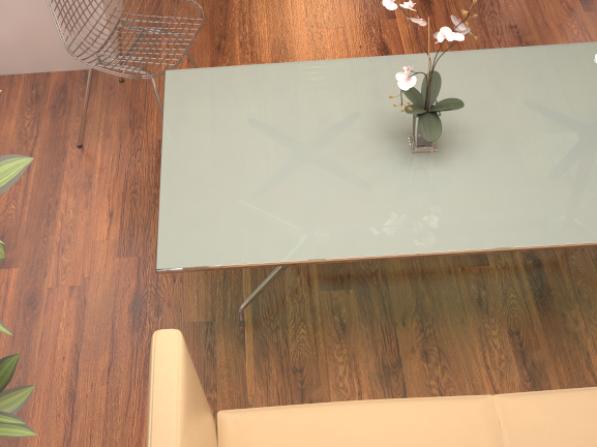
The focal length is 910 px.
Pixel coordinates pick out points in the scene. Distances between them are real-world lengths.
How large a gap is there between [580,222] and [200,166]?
1179 millimetres

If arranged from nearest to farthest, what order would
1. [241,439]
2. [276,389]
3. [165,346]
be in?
[165,346], [241,439], [276,389]

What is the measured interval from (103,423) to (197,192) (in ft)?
2.69

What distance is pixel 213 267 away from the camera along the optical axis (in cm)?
266

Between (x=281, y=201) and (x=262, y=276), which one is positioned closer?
(x=281, y=201)

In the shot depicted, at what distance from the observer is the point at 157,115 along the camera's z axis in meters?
3.97

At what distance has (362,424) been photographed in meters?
2.44

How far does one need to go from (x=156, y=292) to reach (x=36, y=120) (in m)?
1.15

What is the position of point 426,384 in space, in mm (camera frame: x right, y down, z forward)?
(422, 532, 3025)

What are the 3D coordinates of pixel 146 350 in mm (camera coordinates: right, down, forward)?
(-528, 440, 3132)

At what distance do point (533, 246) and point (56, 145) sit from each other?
2.11 m

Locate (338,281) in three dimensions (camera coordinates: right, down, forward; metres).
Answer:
(0.15, 0.21, 3.32)

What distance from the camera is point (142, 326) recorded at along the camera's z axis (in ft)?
10.5

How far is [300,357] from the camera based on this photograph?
10.2ft

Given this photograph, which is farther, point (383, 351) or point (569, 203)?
point (383, 351)

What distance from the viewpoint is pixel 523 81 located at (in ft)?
10.5

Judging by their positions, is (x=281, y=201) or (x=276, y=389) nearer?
(x=281, y=201)

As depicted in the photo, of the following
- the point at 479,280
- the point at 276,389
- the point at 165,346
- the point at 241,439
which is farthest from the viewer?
the point at 479,280

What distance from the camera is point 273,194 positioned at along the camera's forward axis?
2.85 meters

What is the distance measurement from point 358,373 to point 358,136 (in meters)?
0.79

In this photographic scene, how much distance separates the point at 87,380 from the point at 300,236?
93 cm

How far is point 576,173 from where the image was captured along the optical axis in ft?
9.46

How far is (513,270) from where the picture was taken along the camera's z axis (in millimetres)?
3346
